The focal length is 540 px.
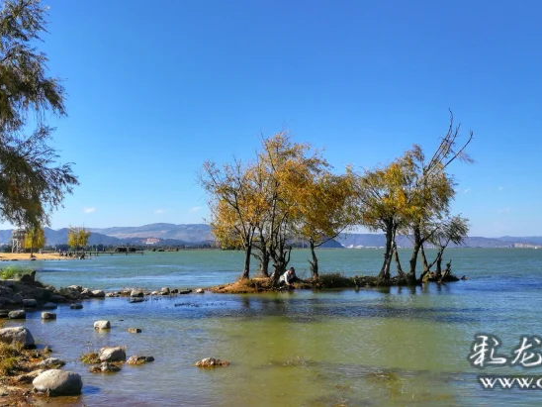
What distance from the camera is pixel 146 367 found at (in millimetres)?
12362

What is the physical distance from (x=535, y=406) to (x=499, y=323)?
11.4m

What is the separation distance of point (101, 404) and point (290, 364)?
5.17m

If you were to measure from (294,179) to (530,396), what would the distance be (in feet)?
79.7

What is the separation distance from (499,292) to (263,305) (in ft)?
57.7

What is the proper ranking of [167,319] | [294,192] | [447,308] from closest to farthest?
[167,319] < [447,308] < [294,192]

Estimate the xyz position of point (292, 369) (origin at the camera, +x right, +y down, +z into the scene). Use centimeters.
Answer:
(49, 387, 1259)

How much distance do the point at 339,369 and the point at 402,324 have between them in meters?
8.59

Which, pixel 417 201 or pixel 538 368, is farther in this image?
pixel 417 201

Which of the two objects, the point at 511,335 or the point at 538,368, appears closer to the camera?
the point at 538,368

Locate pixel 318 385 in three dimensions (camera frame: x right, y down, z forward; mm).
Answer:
(975, 3731, 11132)

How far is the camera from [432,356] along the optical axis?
14.6 metres

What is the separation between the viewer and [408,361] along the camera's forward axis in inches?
543

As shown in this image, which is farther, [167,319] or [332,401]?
[167,319]

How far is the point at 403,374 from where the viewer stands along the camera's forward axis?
1232 cm

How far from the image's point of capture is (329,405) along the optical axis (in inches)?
380

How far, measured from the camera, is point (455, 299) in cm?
3087

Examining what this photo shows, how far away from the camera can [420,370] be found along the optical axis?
1278cm

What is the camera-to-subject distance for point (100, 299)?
1156 inches

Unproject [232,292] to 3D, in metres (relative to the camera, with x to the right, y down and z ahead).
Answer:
(-2.39, 5.57, 33.57)

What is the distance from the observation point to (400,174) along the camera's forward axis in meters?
39.8

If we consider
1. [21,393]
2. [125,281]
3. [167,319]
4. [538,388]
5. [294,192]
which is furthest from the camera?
[125,281]

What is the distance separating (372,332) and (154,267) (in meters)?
61.1
